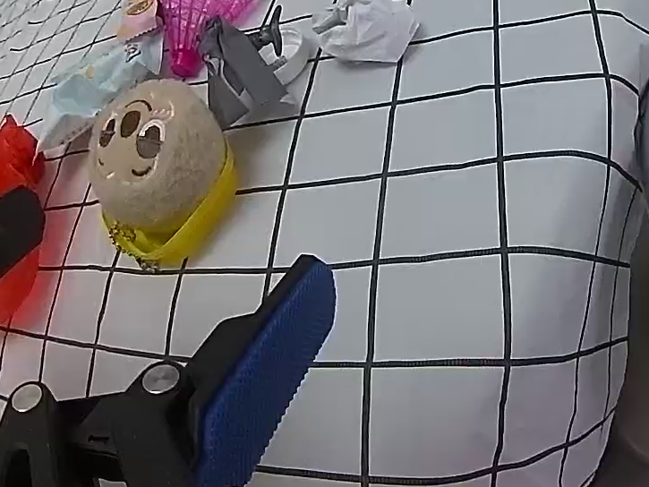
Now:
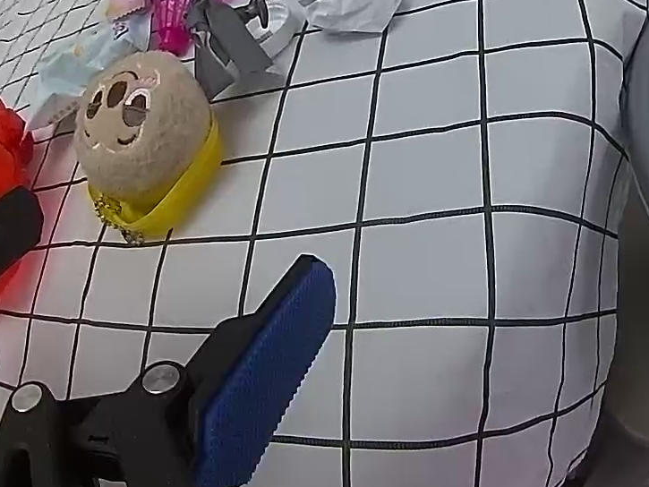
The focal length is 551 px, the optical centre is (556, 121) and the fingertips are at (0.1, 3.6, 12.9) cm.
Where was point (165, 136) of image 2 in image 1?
[180, 169]
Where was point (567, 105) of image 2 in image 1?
[583, 143]
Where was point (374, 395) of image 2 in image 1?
[392, 433]
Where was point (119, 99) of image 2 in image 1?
[133, 130]
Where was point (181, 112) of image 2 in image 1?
[196, 146]
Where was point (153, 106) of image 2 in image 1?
[167, 138]
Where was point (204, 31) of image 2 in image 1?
[217, 59]
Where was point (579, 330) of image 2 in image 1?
[591, 362]
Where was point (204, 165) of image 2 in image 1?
[219, 196]
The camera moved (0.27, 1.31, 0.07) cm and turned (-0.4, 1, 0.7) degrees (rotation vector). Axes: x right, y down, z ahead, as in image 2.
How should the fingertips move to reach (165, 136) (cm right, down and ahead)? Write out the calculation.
Same point in image 1: (180, 169)
Lens distortion: too large to triangulate
Estimated depth ≈ 17.4 cm
Right of the camera ≈ -15.2 cm
Down from the camera ≈ 0.6 cm
Offset = (right, down, depth) - fingertips = (-15.2, 0.6, 17.4) - (0.1, 3.6, 12.9) = (-15.3, -3.0, 4.5) cm
Would closing now pinch that exact spot? no
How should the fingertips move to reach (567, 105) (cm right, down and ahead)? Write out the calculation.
Same point in image 1: (583, 143)
Lens distortion: small
Without the rotation = (583, 143) rotated by (0.4, -1, -0.7) degrees = (574, 139)
Parallax in y = 139 - 105 = 34 px
Pixels from centre = 139 - 121 = 18 px
Depth = (focal length × move down - pixels from centre × move ahead) / parallax = (551 × 1.31 - 18 × 0.07) / 34 = (721.81 - 1.26) / 34 = 720.55 / 34 = 21.2 cm
Right of the camera = (x - centre x) × depth / focal length = (567 - 556) × 21.2 / 551 = 0.4 cm
Down from the camera = (y - centre y) × depth / focal length = (105 - 121) × 21.2 / 551 = -0.6 cm
Offset = (right, down, depth) - fingertips = (0.4, -0.6, 21.2) - (0.1, 3.6, 12.9) = (0.3, -4.2, 8.3) cm
Would closing now pinch that exact spot? no
